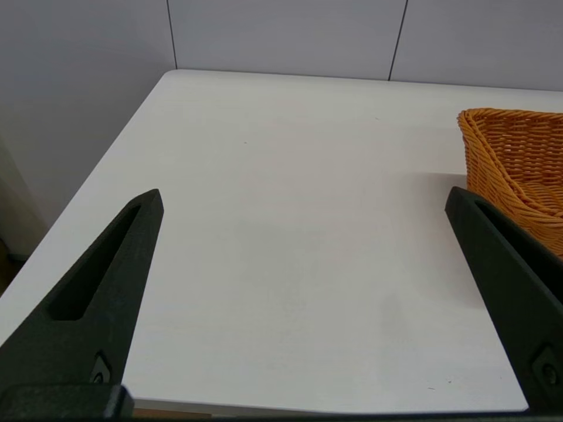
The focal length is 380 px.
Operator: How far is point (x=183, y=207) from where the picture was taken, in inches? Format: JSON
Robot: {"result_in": 16.3}
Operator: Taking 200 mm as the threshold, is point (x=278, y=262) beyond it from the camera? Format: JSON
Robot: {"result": true}
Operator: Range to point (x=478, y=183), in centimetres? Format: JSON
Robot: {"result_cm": 38.6}
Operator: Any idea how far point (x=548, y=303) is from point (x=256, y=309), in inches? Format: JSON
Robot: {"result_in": 10.5}
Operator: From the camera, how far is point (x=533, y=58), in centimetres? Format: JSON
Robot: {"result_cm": 66.7}
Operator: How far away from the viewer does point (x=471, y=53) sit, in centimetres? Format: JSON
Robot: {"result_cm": 66.5}
